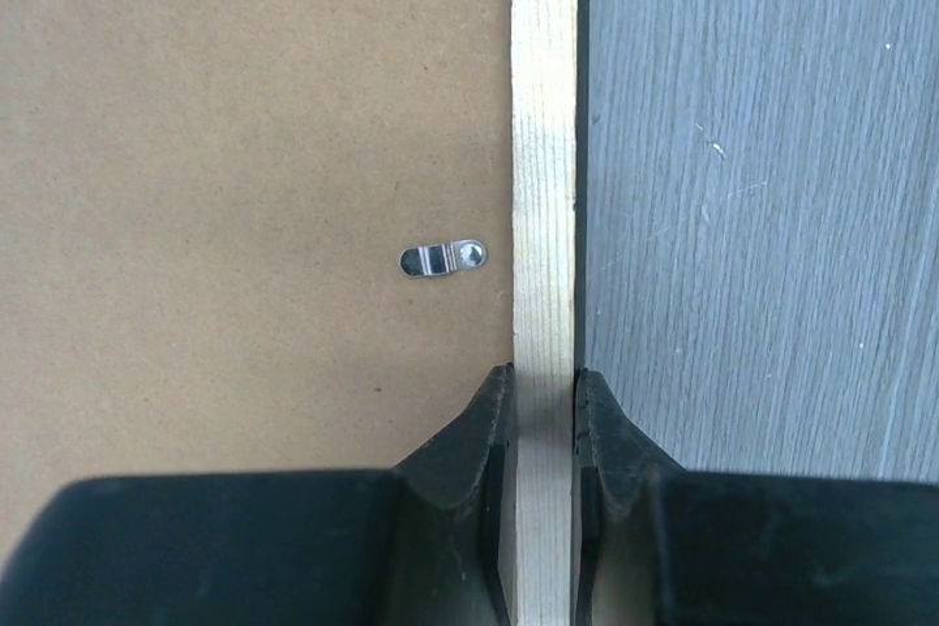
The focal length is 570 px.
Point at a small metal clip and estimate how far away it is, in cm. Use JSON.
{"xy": [440, 260], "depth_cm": 21.4}
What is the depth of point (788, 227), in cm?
22.3
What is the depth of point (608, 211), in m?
0.224
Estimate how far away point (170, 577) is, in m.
0.031
